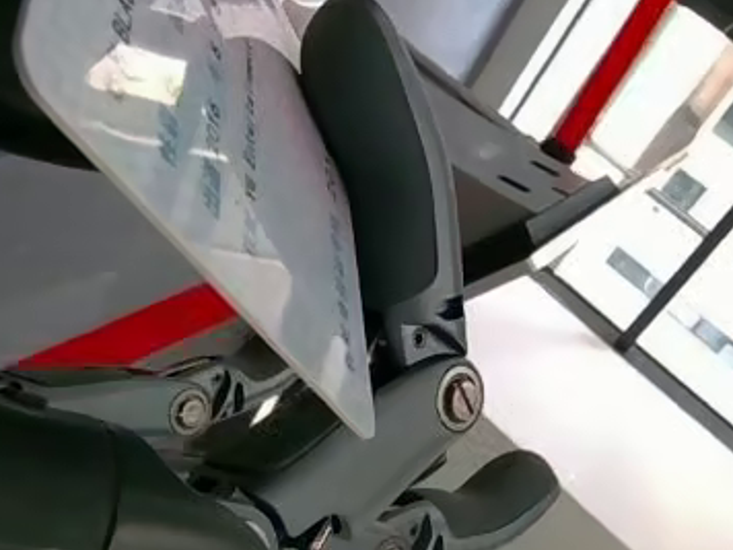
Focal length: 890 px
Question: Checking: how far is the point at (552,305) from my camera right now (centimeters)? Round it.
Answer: about 447 cm

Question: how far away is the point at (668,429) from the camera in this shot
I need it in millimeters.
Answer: about 4000 mm

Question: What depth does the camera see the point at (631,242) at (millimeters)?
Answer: about 4242 mm

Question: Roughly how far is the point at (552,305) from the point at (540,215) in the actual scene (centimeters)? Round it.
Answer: about 336 cm

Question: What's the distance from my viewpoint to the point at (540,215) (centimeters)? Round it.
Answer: about 119 cm

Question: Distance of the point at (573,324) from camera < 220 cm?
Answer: no

